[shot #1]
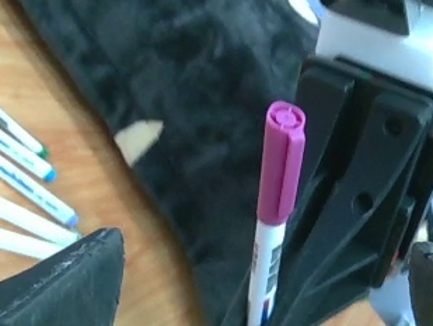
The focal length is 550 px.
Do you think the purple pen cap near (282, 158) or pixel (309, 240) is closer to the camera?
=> purple pen cap near (282, 158)
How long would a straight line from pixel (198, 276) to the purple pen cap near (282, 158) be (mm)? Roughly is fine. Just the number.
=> 322
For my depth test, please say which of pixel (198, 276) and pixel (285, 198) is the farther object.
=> pixel (198, 276)
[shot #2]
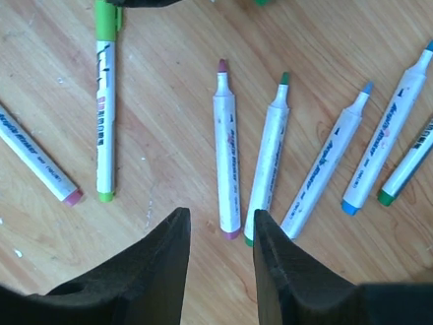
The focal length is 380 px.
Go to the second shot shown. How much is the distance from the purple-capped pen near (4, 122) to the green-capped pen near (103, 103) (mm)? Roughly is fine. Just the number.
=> 66
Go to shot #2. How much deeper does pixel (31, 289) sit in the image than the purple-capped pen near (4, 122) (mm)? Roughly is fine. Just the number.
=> 44
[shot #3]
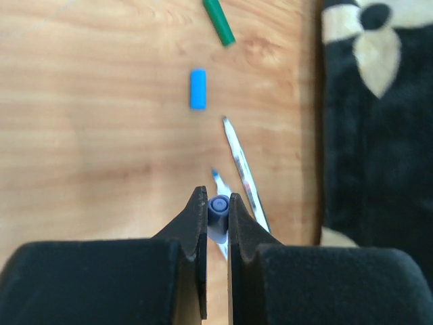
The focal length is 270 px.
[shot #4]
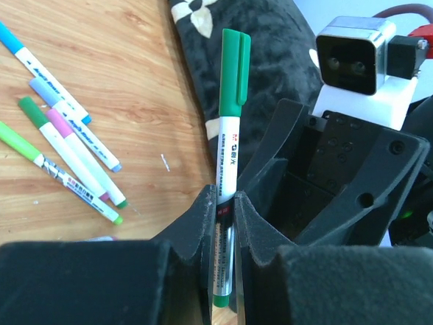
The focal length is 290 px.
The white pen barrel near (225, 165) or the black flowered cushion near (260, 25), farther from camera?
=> black flowered cushion
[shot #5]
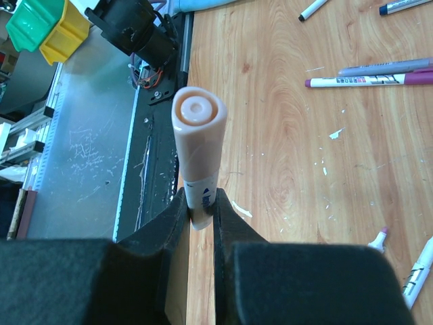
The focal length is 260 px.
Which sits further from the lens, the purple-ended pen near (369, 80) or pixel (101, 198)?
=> pixel (101, 198)
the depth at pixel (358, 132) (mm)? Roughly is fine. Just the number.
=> 274
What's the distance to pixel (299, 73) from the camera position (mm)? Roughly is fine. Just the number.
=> 336
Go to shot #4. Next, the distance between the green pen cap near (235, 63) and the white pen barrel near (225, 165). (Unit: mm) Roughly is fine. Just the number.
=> 48
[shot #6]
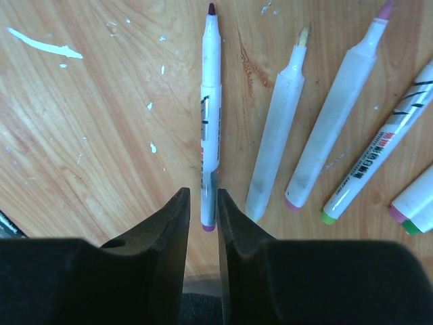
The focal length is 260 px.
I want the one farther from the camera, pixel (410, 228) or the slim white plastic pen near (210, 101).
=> pixel (410, 228)
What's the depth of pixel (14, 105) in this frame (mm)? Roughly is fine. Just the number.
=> 144
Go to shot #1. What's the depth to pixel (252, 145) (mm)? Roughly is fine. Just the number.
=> 462
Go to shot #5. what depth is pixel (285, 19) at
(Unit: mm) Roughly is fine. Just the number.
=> 377
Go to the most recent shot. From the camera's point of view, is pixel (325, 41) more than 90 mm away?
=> yes
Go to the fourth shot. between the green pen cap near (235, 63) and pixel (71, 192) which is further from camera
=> pixel (71, 192)
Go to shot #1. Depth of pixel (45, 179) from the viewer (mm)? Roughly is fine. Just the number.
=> 457
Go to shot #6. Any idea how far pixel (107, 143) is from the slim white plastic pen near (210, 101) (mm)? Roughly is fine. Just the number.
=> 70
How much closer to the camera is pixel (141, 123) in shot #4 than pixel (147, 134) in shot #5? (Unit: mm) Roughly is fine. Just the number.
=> 78
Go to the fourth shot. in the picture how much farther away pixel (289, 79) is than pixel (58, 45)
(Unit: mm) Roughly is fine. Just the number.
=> 86
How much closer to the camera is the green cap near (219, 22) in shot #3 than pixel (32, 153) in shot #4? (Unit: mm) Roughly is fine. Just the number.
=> 38
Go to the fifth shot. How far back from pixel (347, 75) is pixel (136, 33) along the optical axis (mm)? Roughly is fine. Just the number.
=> 124
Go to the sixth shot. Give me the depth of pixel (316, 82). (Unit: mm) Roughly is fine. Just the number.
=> 125
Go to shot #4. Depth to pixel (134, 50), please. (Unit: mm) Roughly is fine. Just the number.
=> 444
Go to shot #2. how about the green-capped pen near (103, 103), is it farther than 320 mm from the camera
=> no
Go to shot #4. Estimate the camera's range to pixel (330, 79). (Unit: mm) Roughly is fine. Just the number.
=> 196
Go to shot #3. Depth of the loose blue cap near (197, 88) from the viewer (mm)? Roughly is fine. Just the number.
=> 211
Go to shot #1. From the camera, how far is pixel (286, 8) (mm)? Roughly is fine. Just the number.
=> 563
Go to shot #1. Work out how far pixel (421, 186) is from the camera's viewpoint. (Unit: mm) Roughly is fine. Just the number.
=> 240
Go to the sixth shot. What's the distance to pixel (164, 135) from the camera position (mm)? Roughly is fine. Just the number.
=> 148
